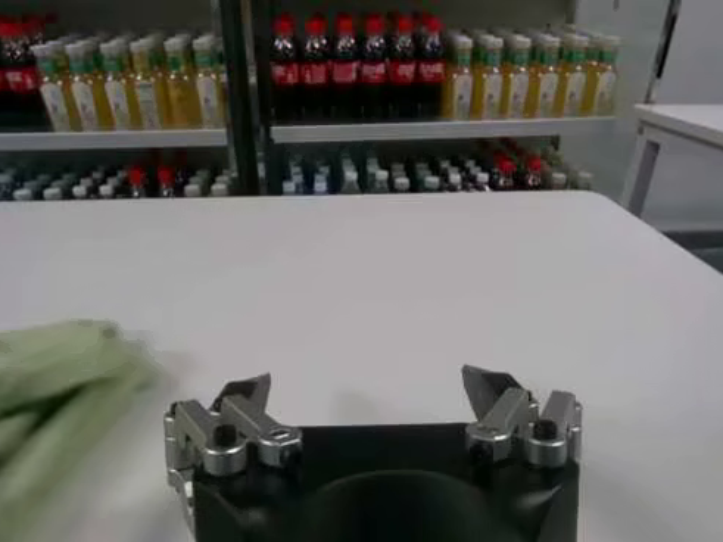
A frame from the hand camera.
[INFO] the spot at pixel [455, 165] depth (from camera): 144.7 cm
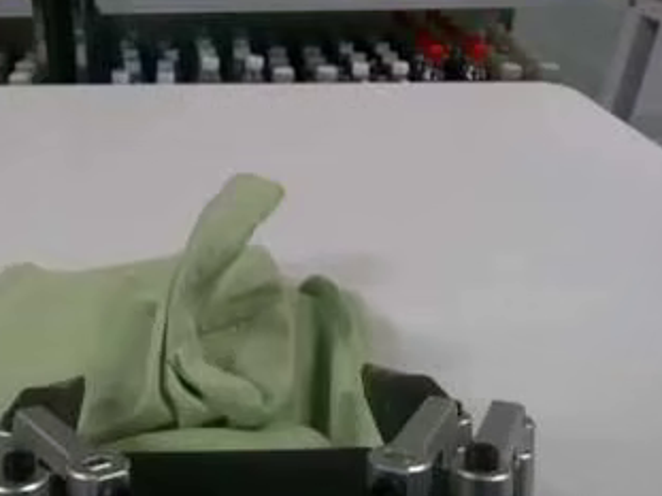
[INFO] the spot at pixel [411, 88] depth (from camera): 57.3 cm
